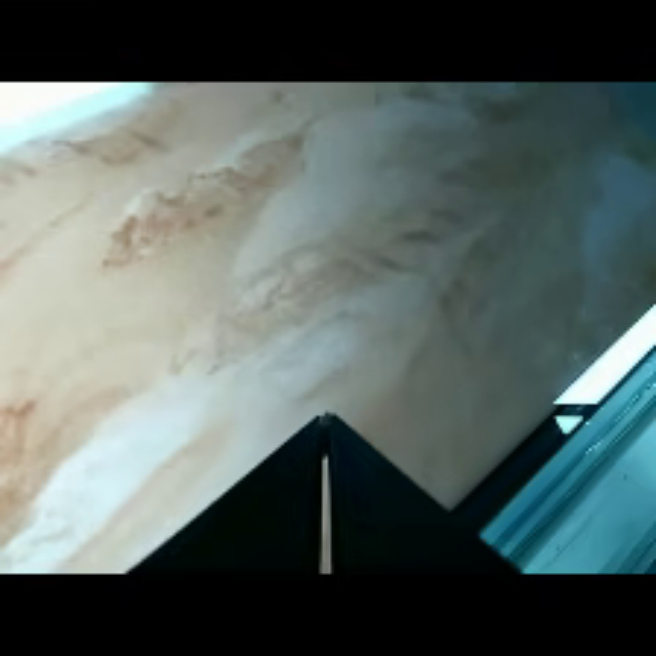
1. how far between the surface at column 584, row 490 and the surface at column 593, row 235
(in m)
0.221
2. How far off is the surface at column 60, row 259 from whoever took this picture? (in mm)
397
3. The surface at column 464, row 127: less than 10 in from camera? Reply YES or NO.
NO
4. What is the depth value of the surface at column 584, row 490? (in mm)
585
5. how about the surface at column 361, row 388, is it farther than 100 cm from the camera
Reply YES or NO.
NO
